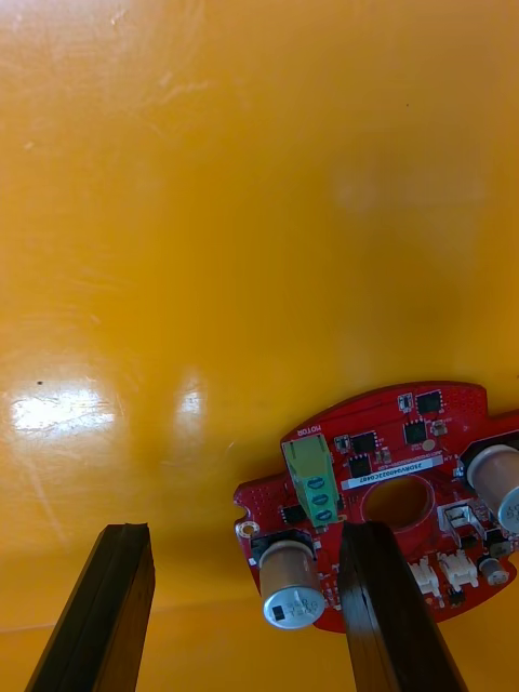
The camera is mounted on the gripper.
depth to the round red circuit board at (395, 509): 0.126 metres
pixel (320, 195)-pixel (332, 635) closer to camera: Pixel (320, 195)
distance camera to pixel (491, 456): 0.109 metres
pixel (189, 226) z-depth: 0.083 metres
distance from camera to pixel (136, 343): 0.094 metres
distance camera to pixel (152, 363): 0.097 metres
